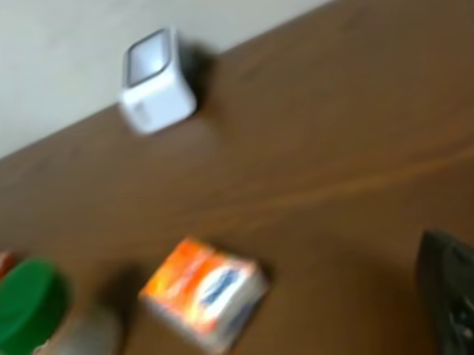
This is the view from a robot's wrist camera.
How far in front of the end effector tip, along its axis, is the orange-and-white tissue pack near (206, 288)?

The orange-and-white tissue pack near (206, 288): 12.7 centimetres.

